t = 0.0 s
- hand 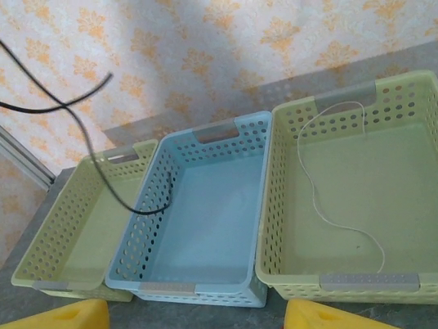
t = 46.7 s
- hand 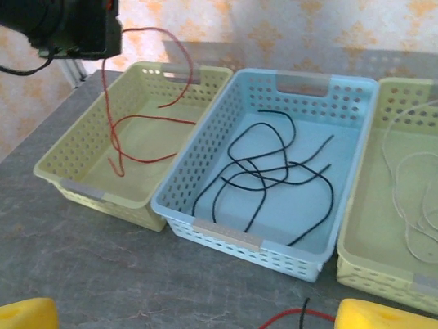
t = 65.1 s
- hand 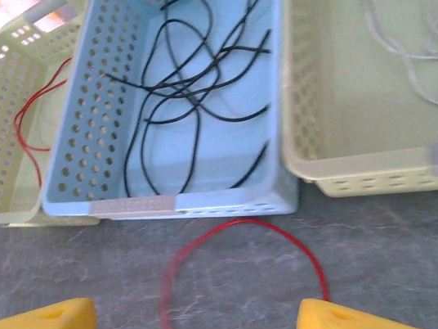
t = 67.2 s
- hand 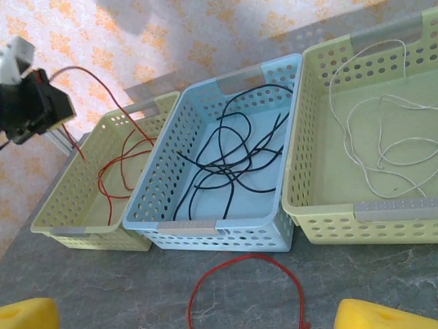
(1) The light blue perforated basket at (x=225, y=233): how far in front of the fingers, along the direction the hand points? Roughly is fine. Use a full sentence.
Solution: The gripper's remaining advance to be level with the light blue perforated basket at (x=225, y=233) is 23 cm.
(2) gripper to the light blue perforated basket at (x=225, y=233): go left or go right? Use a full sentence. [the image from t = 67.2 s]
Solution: With respect to the fingers, the light blue perforated basket at (x=225, y=233) is located on the right.
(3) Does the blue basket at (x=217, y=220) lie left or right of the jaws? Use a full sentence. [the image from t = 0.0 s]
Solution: With the gripper as reference, the blue basket at (x=217, y=220) sits to the right.
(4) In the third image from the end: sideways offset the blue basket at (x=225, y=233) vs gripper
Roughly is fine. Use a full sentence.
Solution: Taken left-right from the claw, the blue basket at (x=225, y=233) is located 3 cm to the right.
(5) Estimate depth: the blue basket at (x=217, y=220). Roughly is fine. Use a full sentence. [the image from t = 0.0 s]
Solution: The blue basket at (x=217, y=220) has a depth from the camera of 51 cm.
